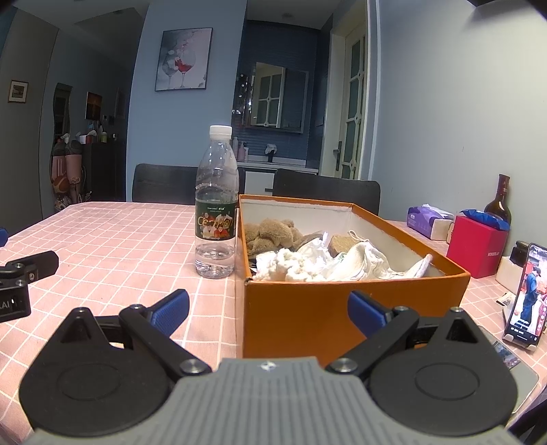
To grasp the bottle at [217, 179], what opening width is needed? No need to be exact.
58 mm
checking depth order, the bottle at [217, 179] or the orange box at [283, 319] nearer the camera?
The orange box
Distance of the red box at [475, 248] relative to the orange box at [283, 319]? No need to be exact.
532 mm
